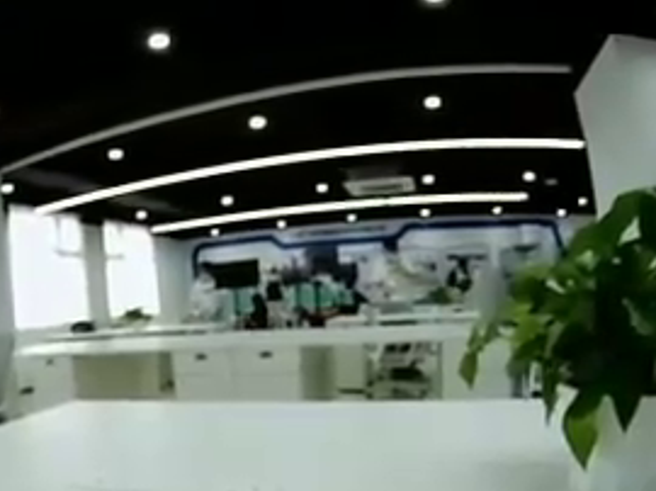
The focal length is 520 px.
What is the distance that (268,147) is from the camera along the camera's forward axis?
5.198 metres

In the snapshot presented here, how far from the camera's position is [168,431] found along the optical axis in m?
0.899

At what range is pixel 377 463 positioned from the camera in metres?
0.703

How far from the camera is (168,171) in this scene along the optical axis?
5.136 meters

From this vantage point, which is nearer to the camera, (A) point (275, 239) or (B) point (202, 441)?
(B) point (202, 441)

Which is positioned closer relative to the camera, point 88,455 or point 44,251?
point 88,455

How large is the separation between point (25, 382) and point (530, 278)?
138.41 inches

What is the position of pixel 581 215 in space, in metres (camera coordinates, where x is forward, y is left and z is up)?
(5.260, -2.865, 0.484)

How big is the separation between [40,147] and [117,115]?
2.725 ft

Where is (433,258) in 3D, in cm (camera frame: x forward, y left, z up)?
(543.1, -113.4, -10.4)

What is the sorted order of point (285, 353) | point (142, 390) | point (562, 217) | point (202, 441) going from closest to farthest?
point (202, 441) < point (285, 353) < point (142, 390) < point (562, 217)

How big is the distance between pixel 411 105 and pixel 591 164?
1.746 metres

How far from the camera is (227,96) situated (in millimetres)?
3903

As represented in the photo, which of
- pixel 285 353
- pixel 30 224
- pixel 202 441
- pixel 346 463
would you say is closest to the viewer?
pixel 346 463

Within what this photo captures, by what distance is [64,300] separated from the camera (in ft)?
16.335

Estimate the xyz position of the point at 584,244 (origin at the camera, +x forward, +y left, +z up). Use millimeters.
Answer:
(544, -299, 18)

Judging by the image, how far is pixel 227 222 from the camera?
18.570ft

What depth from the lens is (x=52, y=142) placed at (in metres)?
3.969

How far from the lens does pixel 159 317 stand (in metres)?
5.291

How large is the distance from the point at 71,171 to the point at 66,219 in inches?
21.69

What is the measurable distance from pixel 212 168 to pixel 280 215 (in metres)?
0.920

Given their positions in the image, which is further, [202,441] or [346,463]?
[202,441]

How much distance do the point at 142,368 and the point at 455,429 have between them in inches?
134.15
